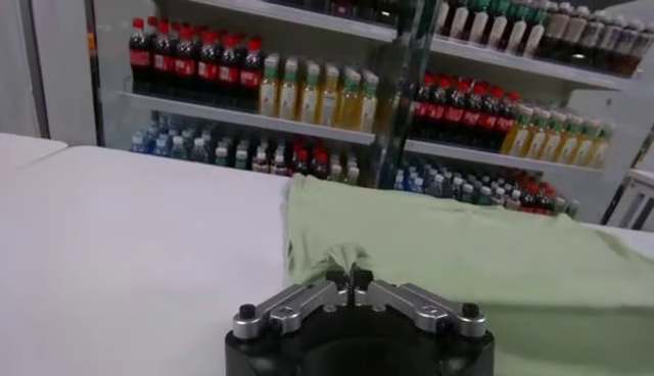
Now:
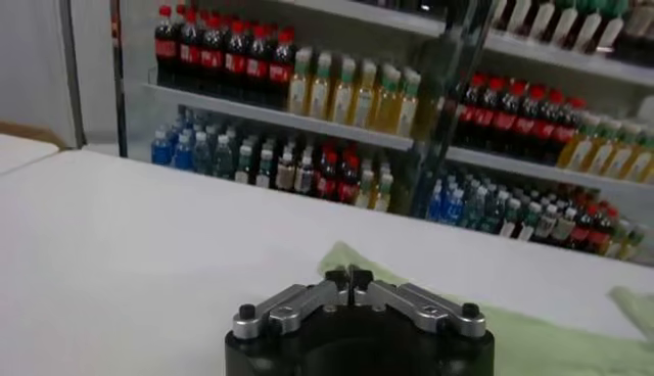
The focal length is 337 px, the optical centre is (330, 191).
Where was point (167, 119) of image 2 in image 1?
[142, 125]
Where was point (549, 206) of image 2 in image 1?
[497, 189]
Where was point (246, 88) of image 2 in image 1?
[219, 93]
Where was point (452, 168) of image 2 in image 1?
[412, 159]
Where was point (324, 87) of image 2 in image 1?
[292, 90]
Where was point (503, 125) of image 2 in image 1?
[453, 118]
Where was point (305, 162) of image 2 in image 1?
[277, 160]
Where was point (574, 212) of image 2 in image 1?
[519, 193]
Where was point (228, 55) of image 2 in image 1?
[201, 63]
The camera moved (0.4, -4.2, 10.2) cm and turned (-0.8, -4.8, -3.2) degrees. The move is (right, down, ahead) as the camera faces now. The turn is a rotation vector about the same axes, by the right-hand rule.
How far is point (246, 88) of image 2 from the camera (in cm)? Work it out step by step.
Same point in image 1: (219, 93)
Lens distortion: small
With the camera's turn undone = (219, 93) rotated by (0.8, 4.8, 3.2) degrees = (255, 85)
Parallax in x = 255 - 246 = 9 px, too small to triangulate
Estimated depth ≈ 109.1 cm
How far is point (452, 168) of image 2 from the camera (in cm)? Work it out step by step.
Same point in image 1: (412, 159)
Lens distortion: small
With the camera's turn undone = (412, 159) rotated by (0.8, 4.8, 3.2) degrees = (445, 159)
Parallax in y = 159 - 168 = -9 px, too small to triangulate
Estimated depth ≈ 138.9 cm
